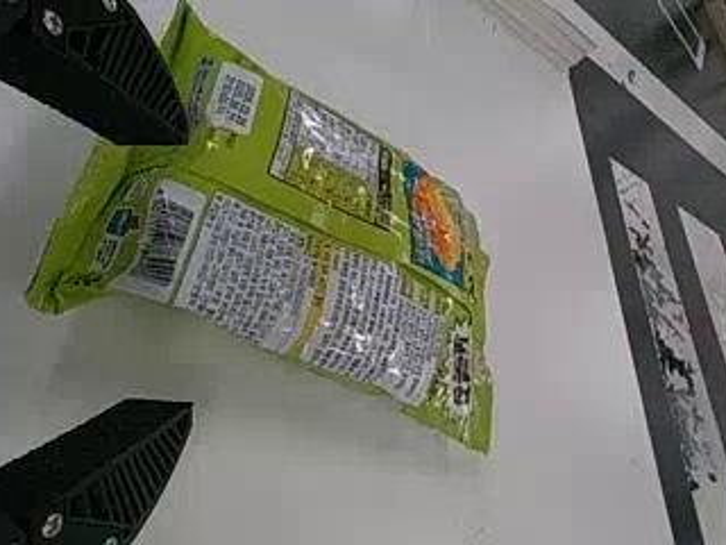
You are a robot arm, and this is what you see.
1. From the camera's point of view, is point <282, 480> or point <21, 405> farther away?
point <282, 480>
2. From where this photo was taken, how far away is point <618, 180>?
2560 millimeters
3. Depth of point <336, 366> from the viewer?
220 millimeters
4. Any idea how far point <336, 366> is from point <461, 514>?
128 millimeters
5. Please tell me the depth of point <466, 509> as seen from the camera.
278 millimeters
